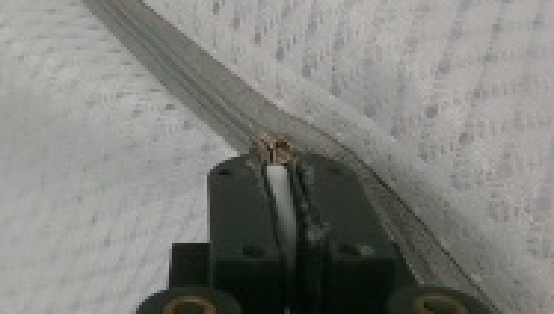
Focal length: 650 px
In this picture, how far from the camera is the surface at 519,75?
Around 0.123 m.
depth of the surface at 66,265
0.152 m or so.
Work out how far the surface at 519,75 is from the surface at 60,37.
roughly 0.123 m
